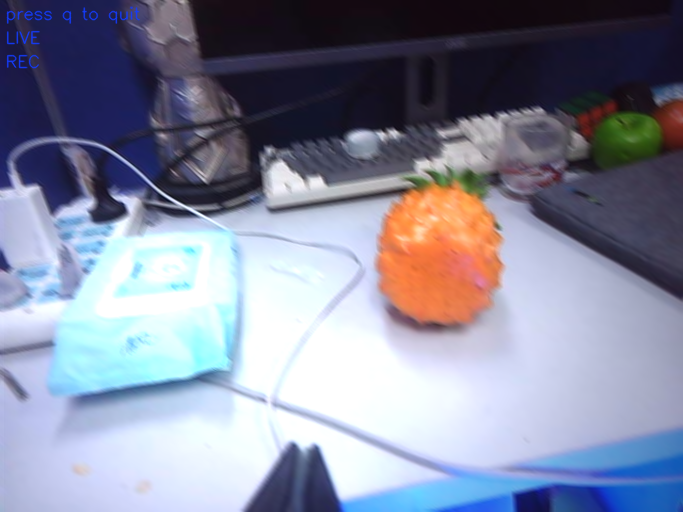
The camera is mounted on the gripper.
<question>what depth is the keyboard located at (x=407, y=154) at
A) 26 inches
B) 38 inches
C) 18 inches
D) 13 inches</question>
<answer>A</answer>
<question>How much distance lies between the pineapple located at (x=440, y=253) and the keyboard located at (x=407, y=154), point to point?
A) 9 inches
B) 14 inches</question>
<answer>B</answer>
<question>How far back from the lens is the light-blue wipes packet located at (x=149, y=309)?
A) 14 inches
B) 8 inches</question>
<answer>A</answer>
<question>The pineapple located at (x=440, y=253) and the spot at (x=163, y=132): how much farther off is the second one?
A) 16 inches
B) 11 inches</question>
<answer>B</answer>
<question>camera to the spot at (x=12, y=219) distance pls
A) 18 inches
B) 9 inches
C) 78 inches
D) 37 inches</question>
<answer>A</answer>
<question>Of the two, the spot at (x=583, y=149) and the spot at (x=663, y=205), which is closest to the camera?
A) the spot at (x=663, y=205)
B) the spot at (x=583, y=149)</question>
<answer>A</answer>
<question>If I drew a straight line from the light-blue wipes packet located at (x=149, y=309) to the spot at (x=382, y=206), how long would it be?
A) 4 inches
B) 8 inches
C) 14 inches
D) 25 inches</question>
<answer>C</answer>
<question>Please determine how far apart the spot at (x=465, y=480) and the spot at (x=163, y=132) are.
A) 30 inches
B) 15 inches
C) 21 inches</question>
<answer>C</answer>
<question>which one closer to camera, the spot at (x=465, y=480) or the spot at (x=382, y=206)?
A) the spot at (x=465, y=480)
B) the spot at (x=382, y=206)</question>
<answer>A</answer>
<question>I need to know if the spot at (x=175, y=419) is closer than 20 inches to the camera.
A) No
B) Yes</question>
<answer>B</answer>
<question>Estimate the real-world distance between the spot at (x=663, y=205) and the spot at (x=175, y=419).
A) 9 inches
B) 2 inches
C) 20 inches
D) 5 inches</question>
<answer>C</answer>
